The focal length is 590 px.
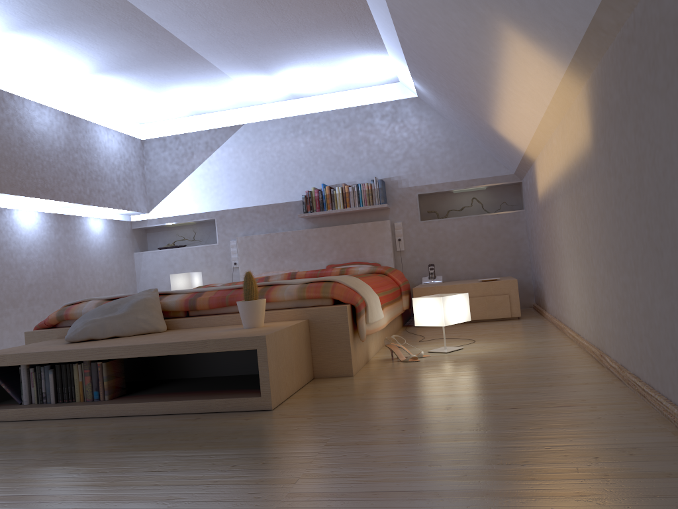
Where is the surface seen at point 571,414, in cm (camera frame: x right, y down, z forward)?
(76, 52, 192)

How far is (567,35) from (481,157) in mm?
3573

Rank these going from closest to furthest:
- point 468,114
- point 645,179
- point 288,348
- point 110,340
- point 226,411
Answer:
point 645,179
point 226,411
point 288,348
point 110,340
point 468,114

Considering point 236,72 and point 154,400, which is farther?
point 236,72

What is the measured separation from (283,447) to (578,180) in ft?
6.44

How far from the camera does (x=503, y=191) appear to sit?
19.8 feet

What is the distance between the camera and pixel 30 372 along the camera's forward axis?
2.74m

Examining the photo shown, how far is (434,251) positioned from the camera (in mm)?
5875

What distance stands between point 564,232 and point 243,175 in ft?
12.4

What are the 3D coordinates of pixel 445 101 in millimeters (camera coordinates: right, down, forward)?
(926, -1330, 5117)

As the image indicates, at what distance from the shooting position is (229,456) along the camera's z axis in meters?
1.82

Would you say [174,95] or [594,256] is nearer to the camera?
[594,256]

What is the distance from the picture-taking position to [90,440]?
2185 mm

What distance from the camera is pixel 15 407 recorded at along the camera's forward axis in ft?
8.79

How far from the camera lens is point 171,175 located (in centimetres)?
652

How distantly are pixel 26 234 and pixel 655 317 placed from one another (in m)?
4.88

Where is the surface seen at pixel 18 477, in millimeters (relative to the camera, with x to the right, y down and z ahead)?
(-987, 687, 1811)

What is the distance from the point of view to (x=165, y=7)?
153 inches

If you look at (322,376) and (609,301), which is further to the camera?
(322,376)

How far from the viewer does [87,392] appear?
2.65 meters

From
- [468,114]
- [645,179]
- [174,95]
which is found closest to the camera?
[645,179]

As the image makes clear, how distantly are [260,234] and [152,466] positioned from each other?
15.0 ft

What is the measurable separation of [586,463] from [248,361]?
1.87 metres
